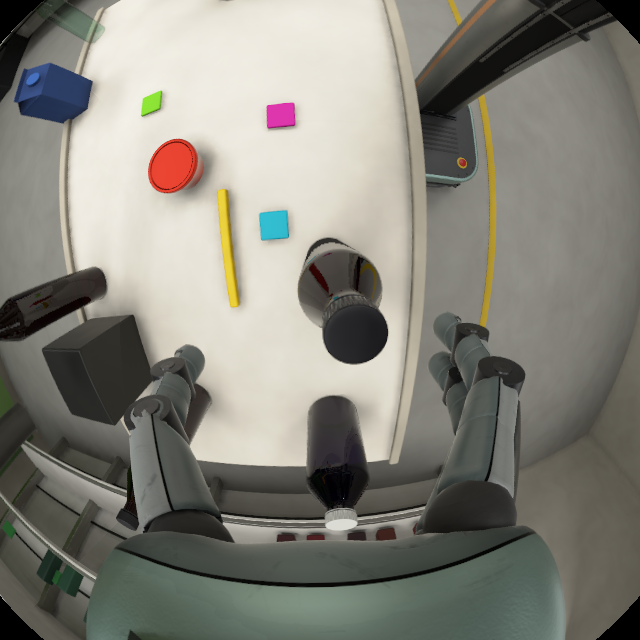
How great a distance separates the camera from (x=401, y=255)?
405 millimetres

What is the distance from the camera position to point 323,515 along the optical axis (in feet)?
5.143

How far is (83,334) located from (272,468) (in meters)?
1.775

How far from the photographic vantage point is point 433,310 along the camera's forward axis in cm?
127.1

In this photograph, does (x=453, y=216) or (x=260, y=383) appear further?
(x=453, y=216)

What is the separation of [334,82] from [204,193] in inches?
11.53

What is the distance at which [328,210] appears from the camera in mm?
378

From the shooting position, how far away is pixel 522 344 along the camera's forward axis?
53.85 inches

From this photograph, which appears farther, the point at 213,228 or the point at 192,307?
the point at 192,307

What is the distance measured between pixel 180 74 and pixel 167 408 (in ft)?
1.860

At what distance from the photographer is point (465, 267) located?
3.890ft

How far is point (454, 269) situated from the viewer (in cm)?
119.0

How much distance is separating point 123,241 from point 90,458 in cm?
315.9

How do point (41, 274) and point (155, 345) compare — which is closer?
point (155, 345)

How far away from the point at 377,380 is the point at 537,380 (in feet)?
6.456

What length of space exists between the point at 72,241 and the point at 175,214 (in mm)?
315

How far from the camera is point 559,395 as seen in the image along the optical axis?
5.232 feet

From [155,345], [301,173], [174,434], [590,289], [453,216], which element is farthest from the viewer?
[590,289]

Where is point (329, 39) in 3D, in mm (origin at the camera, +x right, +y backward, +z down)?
(17, -254, -500)

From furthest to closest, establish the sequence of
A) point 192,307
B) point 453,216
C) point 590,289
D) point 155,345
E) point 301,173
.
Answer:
point 590,289 → point 453,216 → point 155,345 → point 192,307 → point 301,173

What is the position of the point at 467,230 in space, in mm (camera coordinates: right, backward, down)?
(766, -1115, -465)

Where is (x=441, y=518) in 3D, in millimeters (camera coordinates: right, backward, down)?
(21, -31, 34)

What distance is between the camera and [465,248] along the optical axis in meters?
1.149
